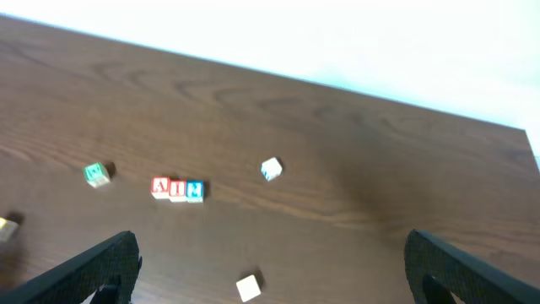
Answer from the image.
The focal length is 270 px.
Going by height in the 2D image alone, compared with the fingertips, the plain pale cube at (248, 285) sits lower.
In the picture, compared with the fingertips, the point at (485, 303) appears lower.
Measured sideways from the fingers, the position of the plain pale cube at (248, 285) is 3.2 centimeters left.
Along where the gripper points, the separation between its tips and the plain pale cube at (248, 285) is 23.9 centimeters.
